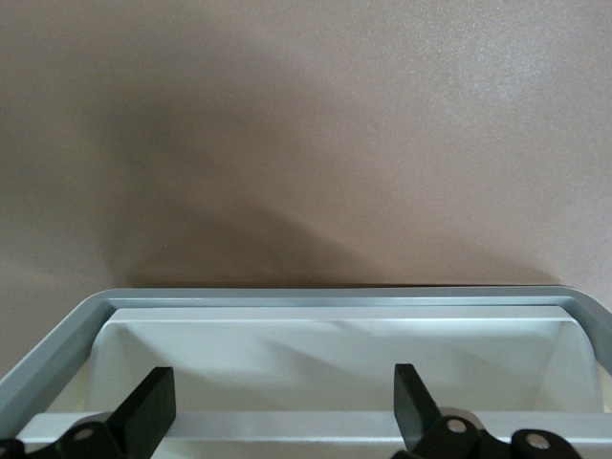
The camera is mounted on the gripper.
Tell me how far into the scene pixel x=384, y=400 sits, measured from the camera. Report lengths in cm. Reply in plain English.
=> Pixel x=384, y=400 appears at a camera distance of 20.5 centimetres.
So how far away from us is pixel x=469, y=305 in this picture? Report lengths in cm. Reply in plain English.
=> The z-distance from the camera to pixel x=469, y=305 is 19.8 centimetres.
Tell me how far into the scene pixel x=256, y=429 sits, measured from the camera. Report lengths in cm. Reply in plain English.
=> The z-distance from the camera to pixel x=256, y=429 is 13.7 centimetres.
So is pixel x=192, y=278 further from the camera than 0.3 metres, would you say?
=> no
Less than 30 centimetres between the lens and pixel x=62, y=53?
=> yes
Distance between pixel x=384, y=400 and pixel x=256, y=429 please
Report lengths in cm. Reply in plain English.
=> The distance of pixel x=384, y=400 from pixel x=256, y=429 is about 9.4 centimetres.
